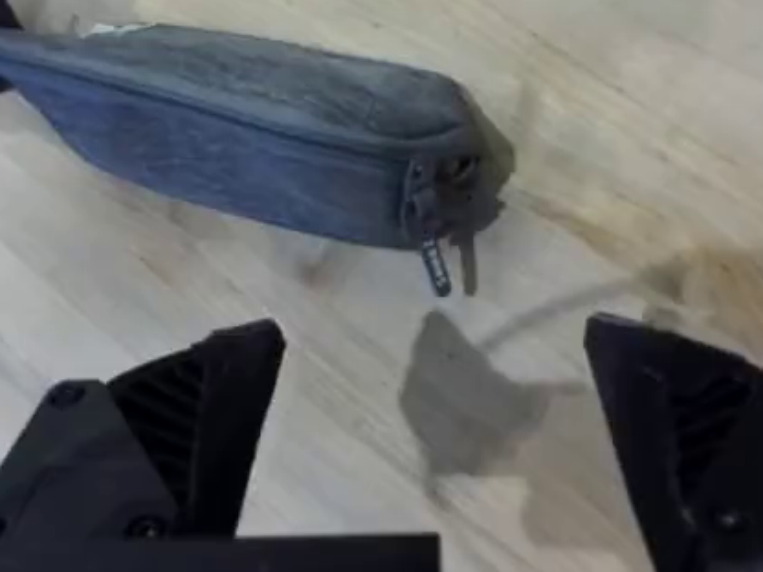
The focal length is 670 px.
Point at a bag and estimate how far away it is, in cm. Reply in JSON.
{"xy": [318, 142], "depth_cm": 23.0}
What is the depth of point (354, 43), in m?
0.324
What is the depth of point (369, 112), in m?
0.240
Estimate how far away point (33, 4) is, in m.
0.387
